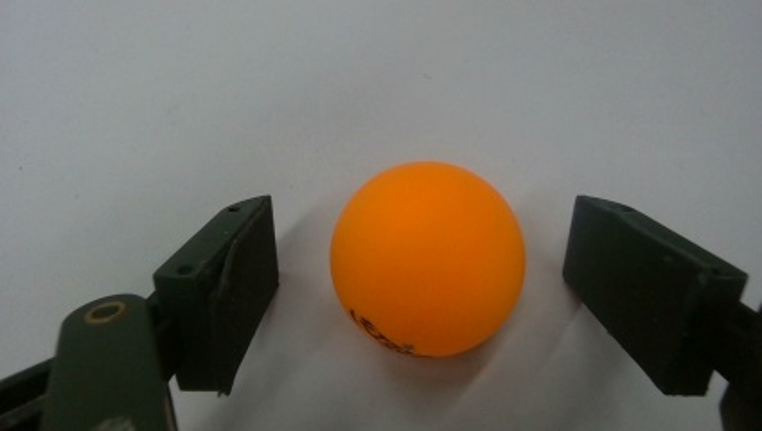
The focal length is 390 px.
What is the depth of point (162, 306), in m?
0.061
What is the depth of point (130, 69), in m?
0.139
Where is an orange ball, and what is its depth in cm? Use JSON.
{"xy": [428, 259], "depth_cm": 6.8}
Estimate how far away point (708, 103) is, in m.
0.127
